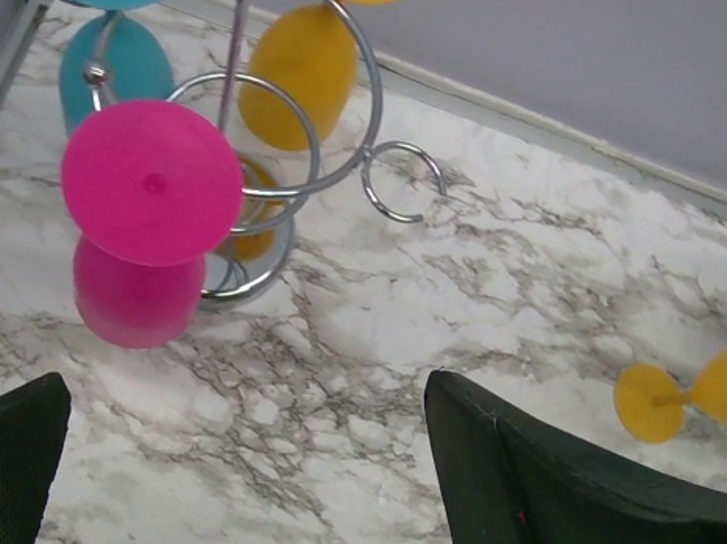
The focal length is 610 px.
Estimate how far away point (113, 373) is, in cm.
48.7
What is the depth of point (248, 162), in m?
0.54
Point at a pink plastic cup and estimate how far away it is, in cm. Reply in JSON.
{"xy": [152, 180], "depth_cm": 25.7}
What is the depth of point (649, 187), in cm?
64.9
